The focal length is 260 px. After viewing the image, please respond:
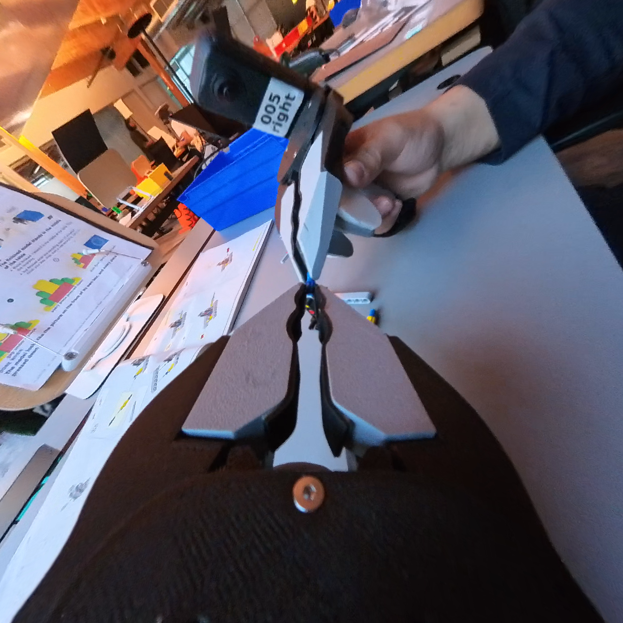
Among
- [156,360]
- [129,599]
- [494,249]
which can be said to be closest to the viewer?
[129,599]

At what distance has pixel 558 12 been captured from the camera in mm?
210

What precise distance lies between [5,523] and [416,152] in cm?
64.1

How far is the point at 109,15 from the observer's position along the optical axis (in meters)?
4.465

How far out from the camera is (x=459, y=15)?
0.413 m

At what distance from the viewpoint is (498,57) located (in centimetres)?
22.0

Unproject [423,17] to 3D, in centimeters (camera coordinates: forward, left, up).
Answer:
(47.1, -20.2, 53.0)

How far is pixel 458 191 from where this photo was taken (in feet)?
0.845

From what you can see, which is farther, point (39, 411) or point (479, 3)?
point (39, 411)

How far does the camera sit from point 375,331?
9.7 centimetres

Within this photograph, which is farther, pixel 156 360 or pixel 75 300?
pixel 75 300

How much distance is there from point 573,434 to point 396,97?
0.613 meters

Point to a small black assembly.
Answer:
[312,308]

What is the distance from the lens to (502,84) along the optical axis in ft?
0.713

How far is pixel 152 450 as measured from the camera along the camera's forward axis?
60 millimetres

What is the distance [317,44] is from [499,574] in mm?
6272

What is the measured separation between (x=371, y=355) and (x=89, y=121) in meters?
2.214

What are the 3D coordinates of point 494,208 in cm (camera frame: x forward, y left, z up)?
(22.1, -15.4, 8.7)
